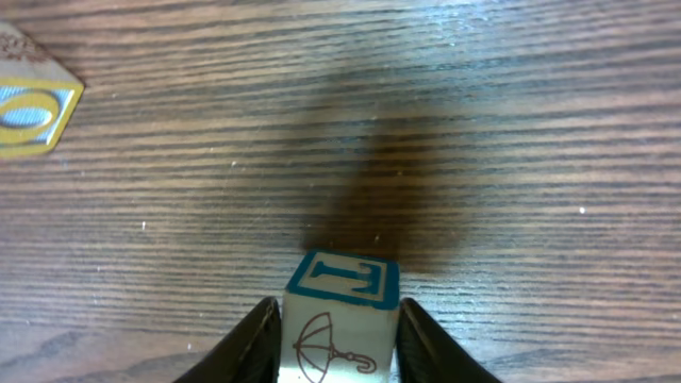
Q: Check the distance from my fingertips to the pale block at pixel (342, 296). Give it in millimeters. Roughly is fine.
A: 14 millimetres
